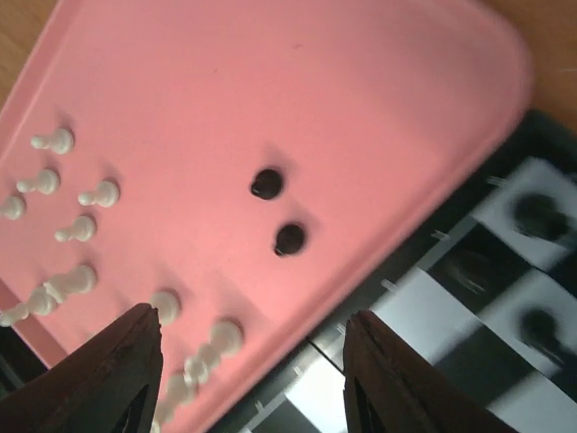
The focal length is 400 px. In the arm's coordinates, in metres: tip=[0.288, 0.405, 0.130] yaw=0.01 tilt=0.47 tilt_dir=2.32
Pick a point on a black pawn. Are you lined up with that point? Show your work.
Black pawn: pixel (290, 236)
Where the gripper would land: (330, 233)
Gap right in the picture ~ -0.018 m
Gap up in the picture ~ -0.002 m
Picture right, in the arm's axes = (cos(yaw), sin(yaw)) = (cos(0.01), sin(0.01)) = (1.000, 0.010)
Picture up, in the arm's axes = (-sin(yaw), cos(yaw)) = (-0.010, 1.000)
Move = gap right * picture right + gap up * picture up = -0.018 * (1.000, 0.010) + (-0.002) * (-0.010, 1.000) = (-0.018, -0.002) m
Goal = tip + move = (0.288, 0.405) + (-0.018, -0.002) = (0.270, 0.403) m
Length of the move = sqrt((-0.018)**2 + (-0.002)**2) = 0.018 m
Lined up (within 0.02 m)? 0.018 < 0.02, so yes
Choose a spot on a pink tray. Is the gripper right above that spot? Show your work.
Pink tray: pixel (197, 66)
Where the gripper would land: (330, 233)
Gap right in the picture ~ -0.071 m
Gap up in the picture ~ 0.086 m
Picture right, in the arm's axes = (cos(yaw), sin(yaw)) = (cos(0.01), sin(0.01)) = (1.000, 0.010)
Picture up, in the arm's axes = (-sin(yaw), cos(yaw)) = (-0.010, 1.000)
Move = gap right * picture right + gap up * picture up = -0.071 * (1.000, 0.010) + 0.086 * (-0.010, 1.000) = (-0.072, 0.085) m
Goal = tip + move = (0.288, 0.405) + (-0.072, 0.085) = (0.216, 0.490) m
Length of the move = sqrt((-0.072)**2 + 0.085**2) = 0.111 m
Lined up (within 0.02 m)? 0.111 >= 0.02, so no
